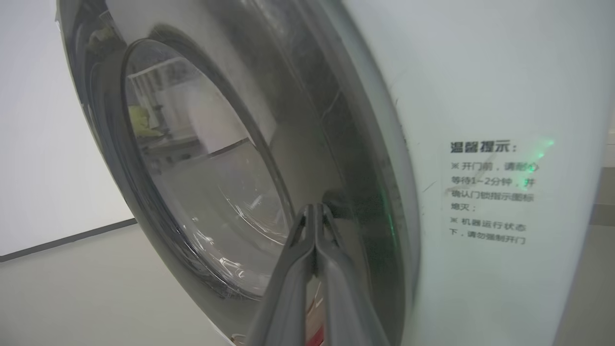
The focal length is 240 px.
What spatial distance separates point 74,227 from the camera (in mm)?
1228

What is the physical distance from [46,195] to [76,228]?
0.222m

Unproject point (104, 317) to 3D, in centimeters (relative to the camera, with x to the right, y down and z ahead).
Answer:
(-64.2, 46.6, 71.2)

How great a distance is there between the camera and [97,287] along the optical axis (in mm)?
855

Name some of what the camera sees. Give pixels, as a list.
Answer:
- printed notice (490, 191)

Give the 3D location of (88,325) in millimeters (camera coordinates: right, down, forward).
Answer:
(-681, 481, 689)

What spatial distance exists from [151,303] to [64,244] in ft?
3.267

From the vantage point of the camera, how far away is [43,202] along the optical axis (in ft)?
3.770

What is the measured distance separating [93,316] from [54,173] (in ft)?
2.816

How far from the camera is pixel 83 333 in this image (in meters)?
0.664

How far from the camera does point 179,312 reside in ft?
2.232

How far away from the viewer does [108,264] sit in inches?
38.48

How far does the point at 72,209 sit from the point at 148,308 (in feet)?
3.026

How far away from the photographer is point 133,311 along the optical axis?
71.8cm

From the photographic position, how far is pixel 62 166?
1.140 m
